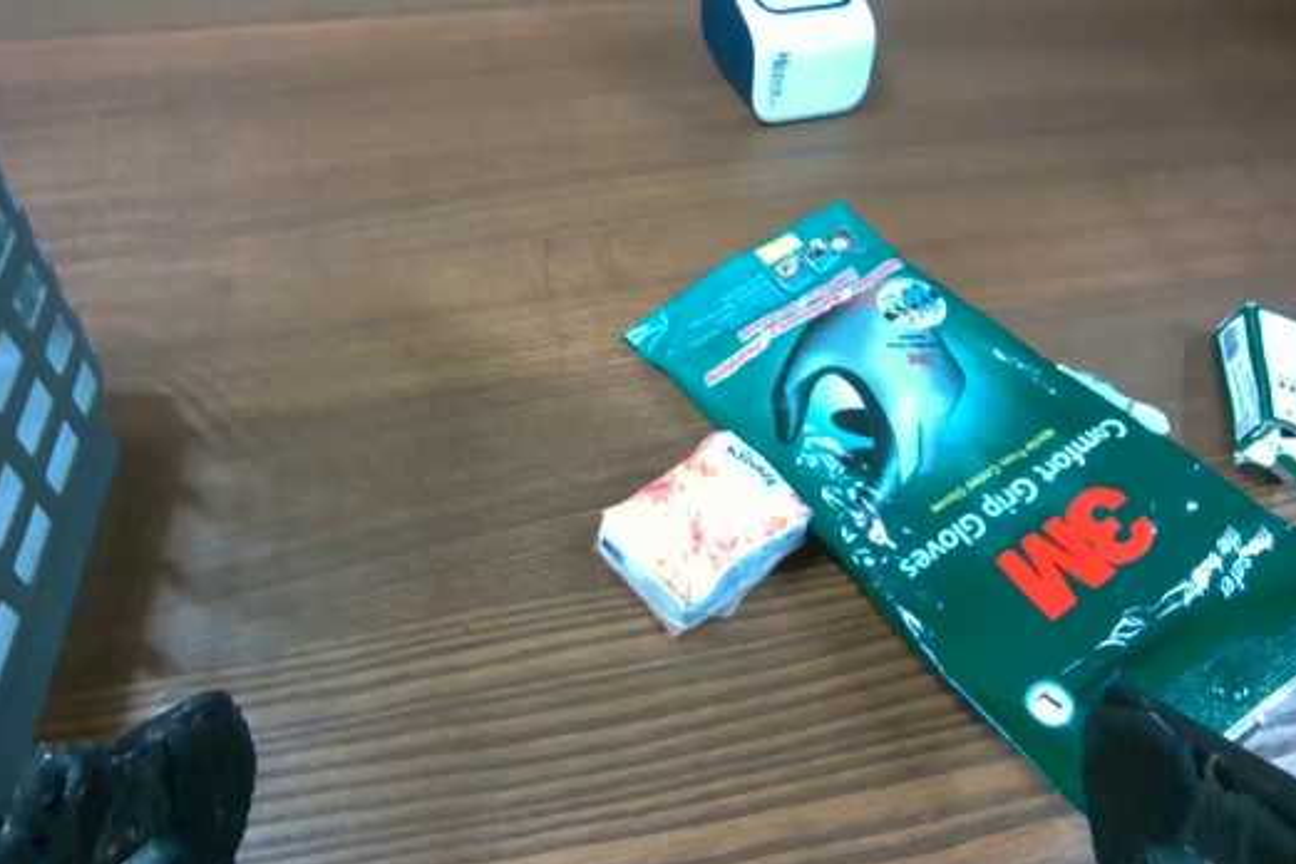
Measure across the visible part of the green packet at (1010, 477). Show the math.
Physical span ≈ 29.6 cm
Endpoints: (763, 243), (1262, 716)
Span in pixels = √((1262 - 763)² + (716 - 243)²) = 688 px
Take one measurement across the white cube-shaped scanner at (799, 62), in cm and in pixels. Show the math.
Physical span ≈ 10.6 cm
Endpoints: (716, 62), (872, 62)
Span in pixels = 872 - 716 = 156 px
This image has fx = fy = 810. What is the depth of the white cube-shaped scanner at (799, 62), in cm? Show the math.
Depth = focal length × physical span / span in pixels = 810 × 10.6 / 156 = 55.0 cm
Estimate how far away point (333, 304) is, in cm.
41.6
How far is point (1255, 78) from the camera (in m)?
0.63
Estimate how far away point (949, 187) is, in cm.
51.2
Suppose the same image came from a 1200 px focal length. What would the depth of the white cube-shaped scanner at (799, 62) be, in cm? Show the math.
Depth = focal length × physical span / span in pixels = 1200 × 10.6 / 156 = 81.5 cm
